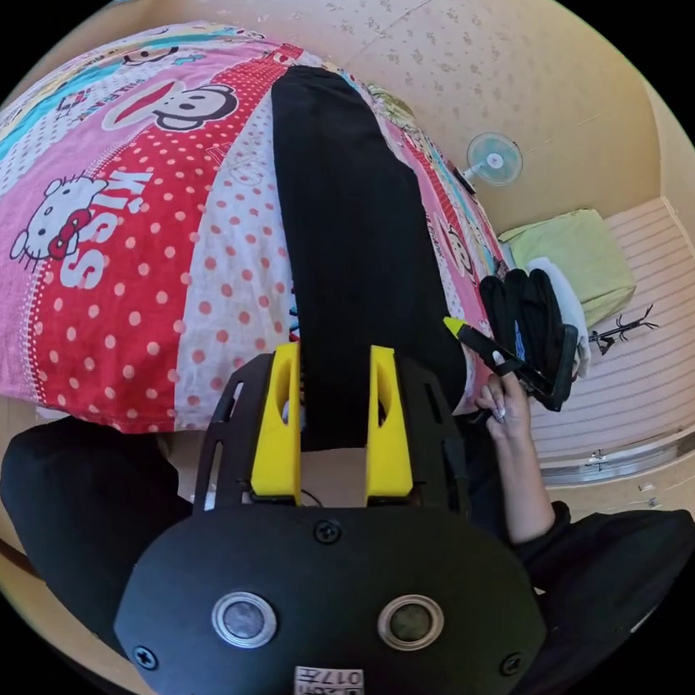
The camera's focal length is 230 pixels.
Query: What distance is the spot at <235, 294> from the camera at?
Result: roughly 15.7 centimetres
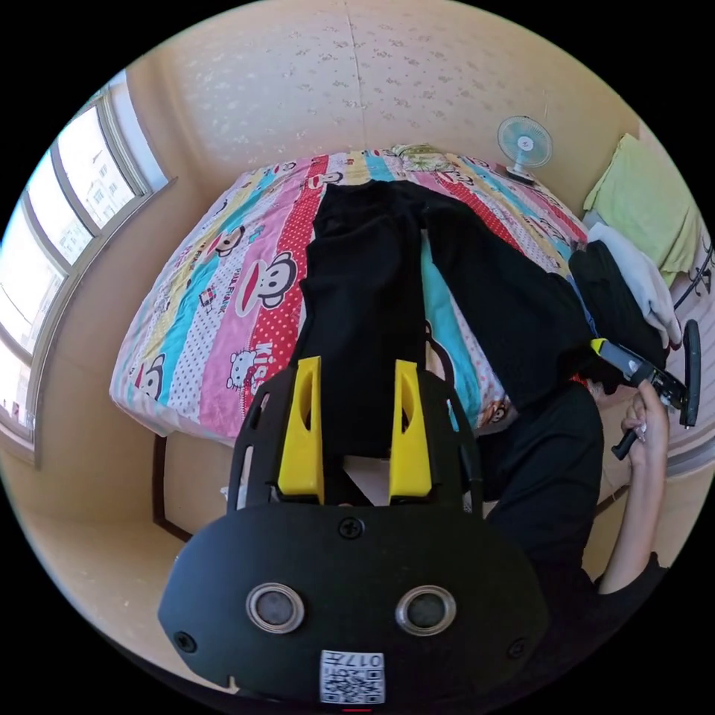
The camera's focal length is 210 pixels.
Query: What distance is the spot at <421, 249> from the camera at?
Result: roughly 53.8 centimetres
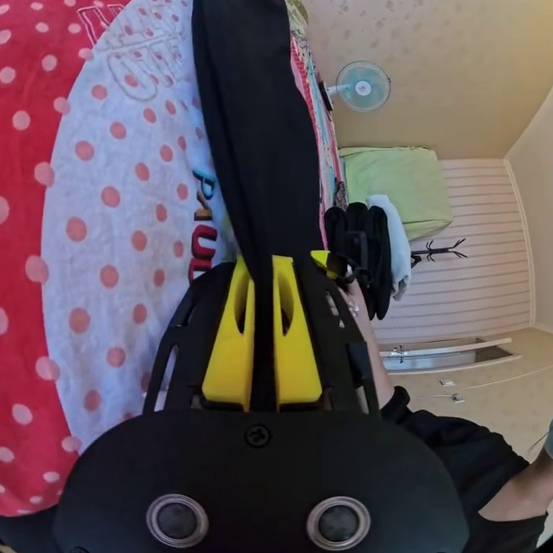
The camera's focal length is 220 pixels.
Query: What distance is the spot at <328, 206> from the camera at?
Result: roughly 83.3 centimetres
